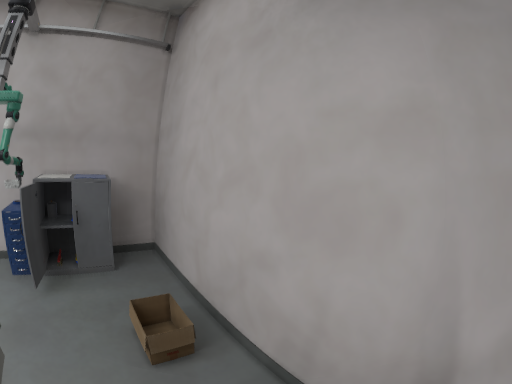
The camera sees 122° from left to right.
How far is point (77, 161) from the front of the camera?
1.99 m

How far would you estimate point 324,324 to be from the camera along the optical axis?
34.94 inches

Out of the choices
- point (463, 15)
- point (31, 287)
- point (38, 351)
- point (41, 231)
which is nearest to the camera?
point (463, 15)

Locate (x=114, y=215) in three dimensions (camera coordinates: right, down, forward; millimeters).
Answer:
(-1565, 260, 2341)

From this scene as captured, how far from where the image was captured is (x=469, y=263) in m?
0.48

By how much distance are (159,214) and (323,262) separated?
6.850ft

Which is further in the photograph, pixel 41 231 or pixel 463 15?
pixel 41 231

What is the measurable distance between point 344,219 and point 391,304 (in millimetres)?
359

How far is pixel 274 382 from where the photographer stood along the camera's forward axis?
1031mm

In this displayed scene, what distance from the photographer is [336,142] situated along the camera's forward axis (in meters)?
0.86

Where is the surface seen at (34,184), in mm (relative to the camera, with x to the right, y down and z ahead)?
(-1804, -61, 1374)

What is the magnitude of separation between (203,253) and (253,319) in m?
0.64

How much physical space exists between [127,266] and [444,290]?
2.52 metres

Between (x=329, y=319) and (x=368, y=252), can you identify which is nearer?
(x=368, y=252)

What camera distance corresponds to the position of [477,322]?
42.9 centimetres

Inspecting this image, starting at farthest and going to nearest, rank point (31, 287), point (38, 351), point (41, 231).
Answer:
point (41, 231) > point (31, 287) > point (38, 351)

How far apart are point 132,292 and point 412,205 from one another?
2.03 metres

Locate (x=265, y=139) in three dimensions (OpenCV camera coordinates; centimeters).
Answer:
(4.7, -25.9, 116.9)

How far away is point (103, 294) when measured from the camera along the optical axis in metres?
1.58

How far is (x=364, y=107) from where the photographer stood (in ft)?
2.50

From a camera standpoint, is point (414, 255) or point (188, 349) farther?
point (188, 349)

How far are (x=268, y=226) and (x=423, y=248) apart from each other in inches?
28.21

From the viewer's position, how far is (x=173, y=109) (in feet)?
7.22
